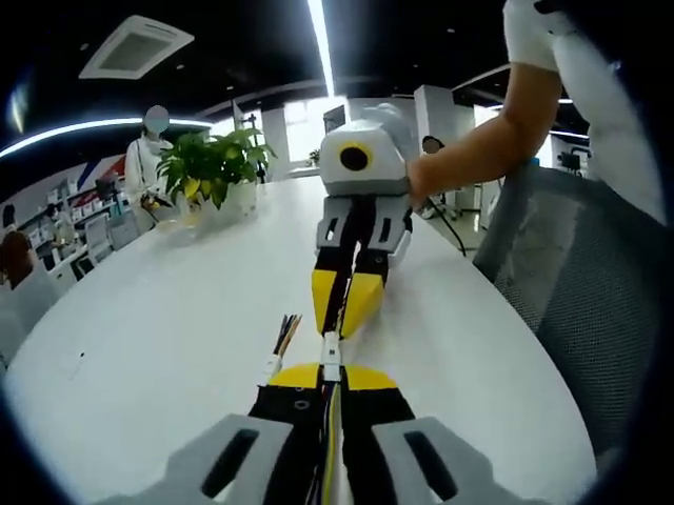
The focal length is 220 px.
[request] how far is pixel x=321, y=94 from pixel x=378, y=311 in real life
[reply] approximately 5.748 m
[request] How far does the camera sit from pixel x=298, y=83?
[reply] approximately 3.730 m
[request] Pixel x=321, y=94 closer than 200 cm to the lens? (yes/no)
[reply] no
